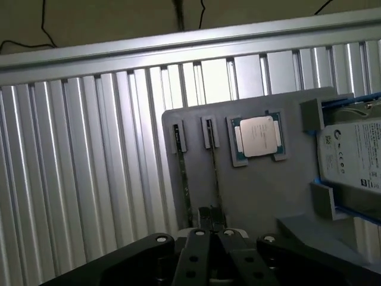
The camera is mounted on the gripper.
How long would a straight line from the grey tray at (267, 190) to the ram at (215, 172) be (cm)? No need to be exact. Don't use digits.
Answer: Six centimetres.
Find the distance between the ram at (215, 172) and the camera. In cm, please. No need to be exact. Don't use digits.
Answer: Twenty-seven centimetres.
How far from the ribbed bench at (90, 179) is the processor at (259, 136) (cm)? No need to be exact. Don't use digits.
Answer: Twenty centimetres.
please estimate depth for the processor at (259, 136)
In cm, please. No need to be exact. Don't use digits.
Answer: Twenty-six centimetres.
dist the hard drive at (351, 151) to the spot at (250, 73) (cm)? No need to be exact. Don't use digits.
Answer: Fourteen centimetres.
Not the pixel distance, the real one: how far is the spot at (67, 220) from the spot at (97, 54) (cm)? No need to be exact. Don't use digits.
Answer: Twenty centimetres.
